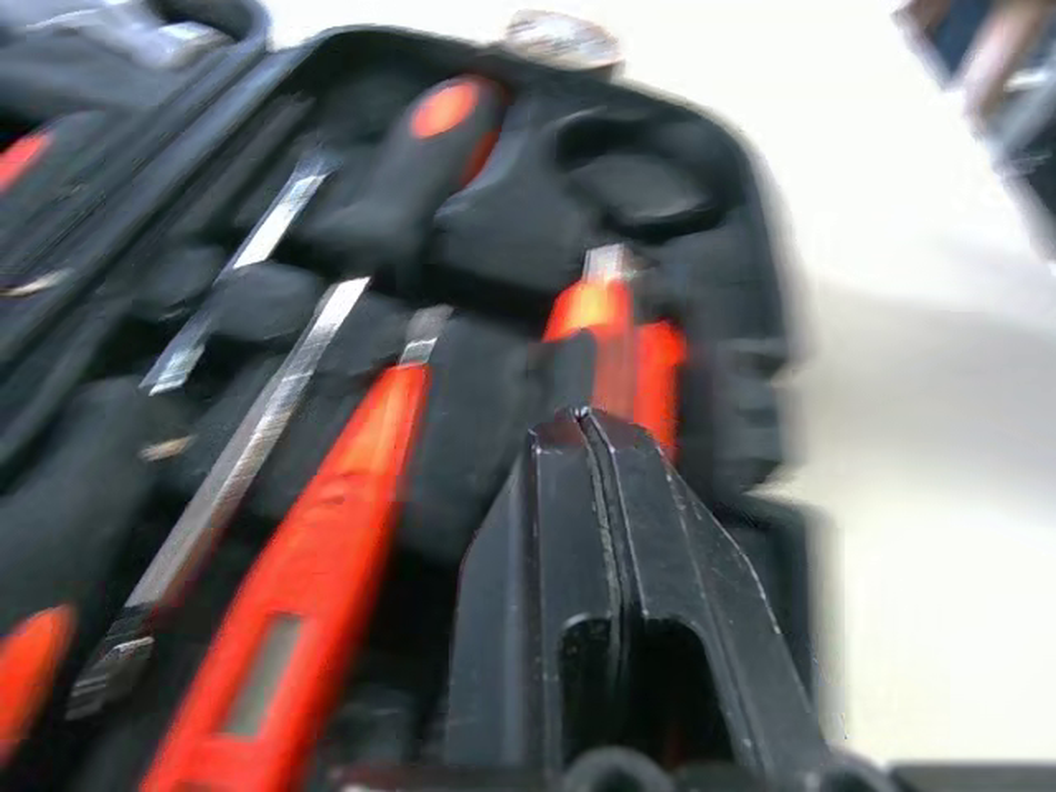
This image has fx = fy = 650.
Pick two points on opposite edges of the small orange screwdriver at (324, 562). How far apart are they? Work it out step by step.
Actual size ≈ 1.9 cm
Endpoints: (272, 536), (377, 588)
Size in pixels = sqrt((377 - 272)^2 + (588 - 536)^2) = 117 px
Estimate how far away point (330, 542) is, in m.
0.099
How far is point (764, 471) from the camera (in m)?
0.117
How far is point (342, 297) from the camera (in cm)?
13.5
